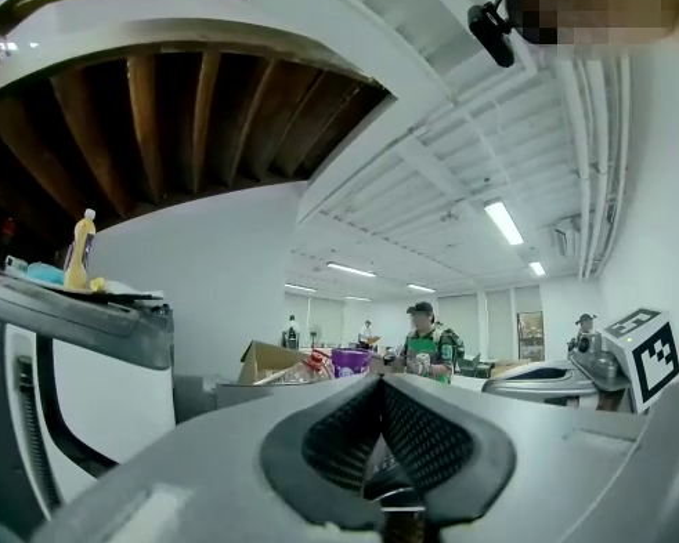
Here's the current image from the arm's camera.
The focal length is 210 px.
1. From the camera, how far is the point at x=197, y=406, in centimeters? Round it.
About 133cm
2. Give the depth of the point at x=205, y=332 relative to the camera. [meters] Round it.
About 1.49m
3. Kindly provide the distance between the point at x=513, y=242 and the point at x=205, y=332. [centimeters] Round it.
About 344cm
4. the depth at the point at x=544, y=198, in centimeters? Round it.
About 164cm
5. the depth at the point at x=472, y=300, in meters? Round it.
About 4.31m
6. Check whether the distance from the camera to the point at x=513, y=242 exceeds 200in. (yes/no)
No
